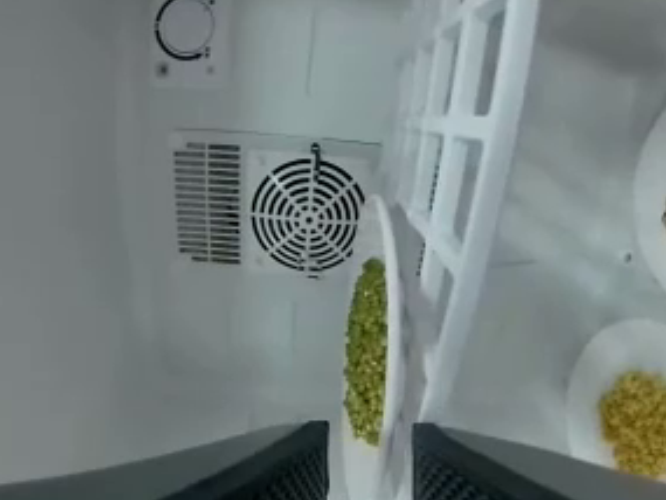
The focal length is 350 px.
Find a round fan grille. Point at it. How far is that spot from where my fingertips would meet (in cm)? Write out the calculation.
Where the fingertips would meet: pixel (345, 425), depth ≈ 10.7 cm
Round fan grille: pixel (307, 209), depth ≈ 23.4 cm
Forward = object depth - fingertip depth = 23.4 - 10.7 = 12.7 cm
Right of the fingertips ≈ -3.4 cm
Down from the fingertips ≈ -8.7 cm
Distance = √(forward² + right² + down²) = √(12.7² + (-3.4)² + (-8.7)²) = 15.8 cm
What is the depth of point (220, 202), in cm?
23.5
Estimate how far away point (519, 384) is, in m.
0.330
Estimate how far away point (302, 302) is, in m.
0.270
